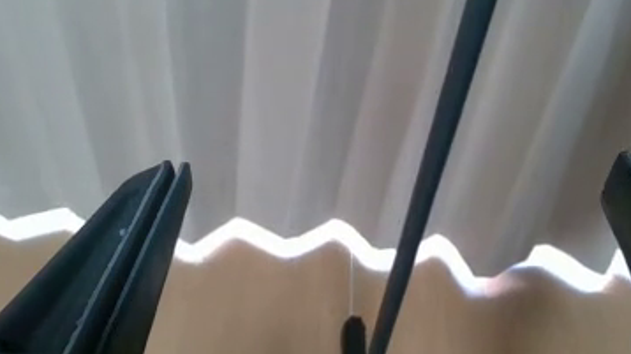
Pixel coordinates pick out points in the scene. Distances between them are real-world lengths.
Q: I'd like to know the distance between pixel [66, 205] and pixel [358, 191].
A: Around 51.9 cm.
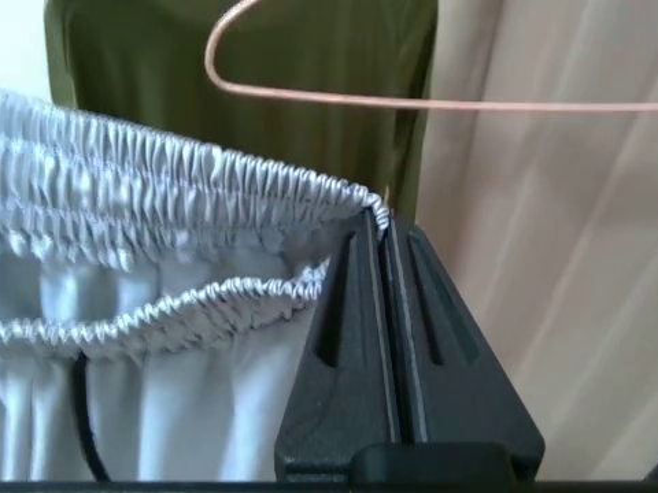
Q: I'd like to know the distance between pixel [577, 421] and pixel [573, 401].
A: Around 4.0 cm.
